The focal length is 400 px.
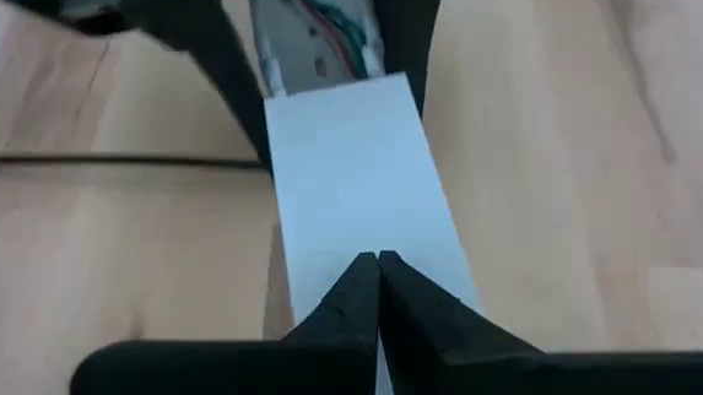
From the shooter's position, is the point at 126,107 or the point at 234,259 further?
the point at 126,107

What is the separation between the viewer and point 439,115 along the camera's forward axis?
0.187m

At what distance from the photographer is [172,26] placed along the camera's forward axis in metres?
0.127

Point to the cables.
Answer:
(326, 33)

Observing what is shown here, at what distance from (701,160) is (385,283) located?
0.179 m

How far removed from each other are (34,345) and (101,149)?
3.32 inches

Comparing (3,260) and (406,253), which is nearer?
(406,253)

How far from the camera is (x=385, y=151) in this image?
131 mm

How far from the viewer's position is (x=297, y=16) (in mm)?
145

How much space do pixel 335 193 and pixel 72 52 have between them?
173 millimetres

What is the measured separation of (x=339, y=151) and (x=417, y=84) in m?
0.045

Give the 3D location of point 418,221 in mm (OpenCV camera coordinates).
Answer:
(20, 7, 119)

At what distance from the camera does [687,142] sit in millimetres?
184

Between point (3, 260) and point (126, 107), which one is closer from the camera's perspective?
point (3, 260)

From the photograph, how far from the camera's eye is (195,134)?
18.0 cm

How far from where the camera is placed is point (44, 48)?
0.650 feet

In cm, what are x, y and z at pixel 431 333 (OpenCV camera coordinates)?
(1.3, 2.2, 6.4)

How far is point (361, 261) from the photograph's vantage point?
0.097 m
